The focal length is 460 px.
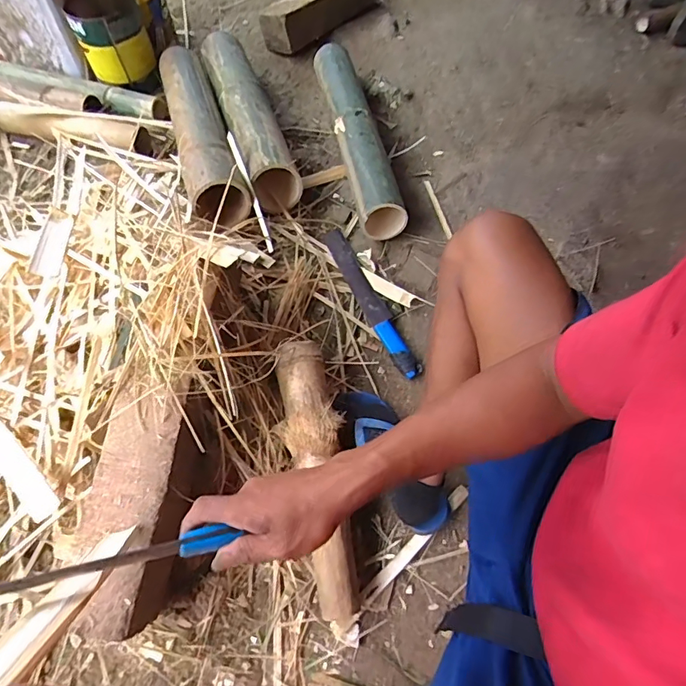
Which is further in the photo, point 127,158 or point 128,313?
point 127,158

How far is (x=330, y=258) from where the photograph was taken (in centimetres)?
99.6

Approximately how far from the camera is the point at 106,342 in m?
0.696

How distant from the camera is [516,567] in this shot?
18.40 inches

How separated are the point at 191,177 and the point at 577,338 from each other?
800 mm

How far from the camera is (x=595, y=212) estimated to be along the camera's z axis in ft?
3.584

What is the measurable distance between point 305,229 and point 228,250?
380 millimetres

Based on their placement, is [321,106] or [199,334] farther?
[321,106]

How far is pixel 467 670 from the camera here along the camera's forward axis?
434 mm

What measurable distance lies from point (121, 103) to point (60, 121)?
0.173 metres

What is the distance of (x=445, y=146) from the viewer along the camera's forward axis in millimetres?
1211

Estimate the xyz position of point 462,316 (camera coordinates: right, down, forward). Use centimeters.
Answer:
(15.4, -3.4, 59.1)

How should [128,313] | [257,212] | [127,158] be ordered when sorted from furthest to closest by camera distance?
[127,158] → [257,212] → [128,313]

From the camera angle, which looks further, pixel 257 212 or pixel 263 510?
pixel 257 212

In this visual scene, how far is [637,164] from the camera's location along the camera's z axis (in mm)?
1179

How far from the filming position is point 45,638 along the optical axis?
301 millimetres

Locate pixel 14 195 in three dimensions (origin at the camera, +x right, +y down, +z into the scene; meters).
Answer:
(-0.812, -0.365, 1.135)

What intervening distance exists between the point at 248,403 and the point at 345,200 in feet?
1.874

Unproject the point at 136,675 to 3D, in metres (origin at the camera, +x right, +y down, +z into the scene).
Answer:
(-0.297, 0.478, 0.660)

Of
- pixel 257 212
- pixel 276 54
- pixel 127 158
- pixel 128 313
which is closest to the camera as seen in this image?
pixel 128 313

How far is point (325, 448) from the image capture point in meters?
0.726

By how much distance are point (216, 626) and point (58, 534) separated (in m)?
0.274

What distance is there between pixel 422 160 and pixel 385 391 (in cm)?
66.7
